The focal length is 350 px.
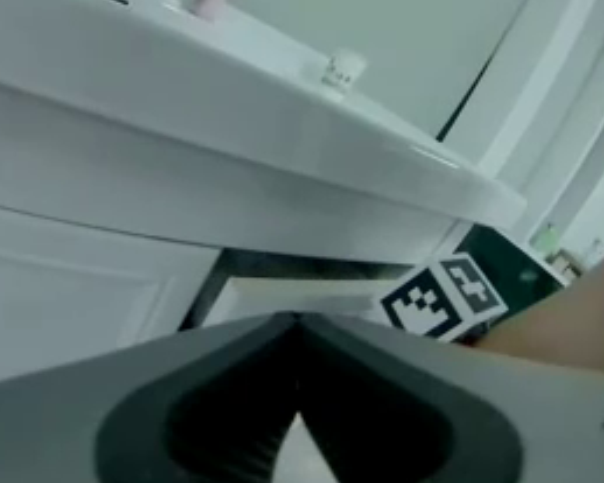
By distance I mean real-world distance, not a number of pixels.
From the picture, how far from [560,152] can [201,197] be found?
2.362 m

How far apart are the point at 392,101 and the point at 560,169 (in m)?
1.454

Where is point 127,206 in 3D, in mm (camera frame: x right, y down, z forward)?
(-117, -20, 222)

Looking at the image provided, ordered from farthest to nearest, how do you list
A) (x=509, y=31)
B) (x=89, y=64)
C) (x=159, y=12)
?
(x=509, y=31) → (x=159, y=12) → (x=89, y=64)

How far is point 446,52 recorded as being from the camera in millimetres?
1101

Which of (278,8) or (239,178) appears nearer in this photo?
(239,178)

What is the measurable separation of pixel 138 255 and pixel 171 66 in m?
0.160

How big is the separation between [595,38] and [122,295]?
2.490m

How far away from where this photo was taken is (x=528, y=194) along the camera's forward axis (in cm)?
201.2

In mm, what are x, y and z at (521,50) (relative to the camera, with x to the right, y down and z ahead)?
(899, -719, 1127)

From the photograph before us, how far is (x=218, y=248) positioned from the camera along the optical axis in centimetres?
28.6

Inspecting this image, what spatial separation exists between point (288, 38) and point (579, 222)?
3069 millimetres

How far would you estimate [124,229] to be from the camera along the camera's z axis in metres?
0.234

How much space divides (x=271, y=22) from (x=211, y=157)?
0.751 meters

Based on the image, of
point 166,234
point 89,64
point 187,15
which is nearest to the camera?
point 89,64

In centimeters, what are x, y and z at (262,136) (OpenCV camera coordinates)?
(-2.2, -5.7, 18.5)

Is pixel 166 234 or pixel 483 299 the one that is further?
pixel 483 299

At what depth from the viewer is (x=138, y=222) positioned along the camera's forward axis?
0.772 ft

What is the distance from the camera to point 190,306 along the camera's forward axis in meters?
0.320

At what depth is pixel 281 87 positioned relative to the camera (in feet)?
0.549

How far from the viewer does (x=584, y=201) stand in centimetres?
234.6

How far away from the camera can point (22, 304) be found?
23.9 centimetres
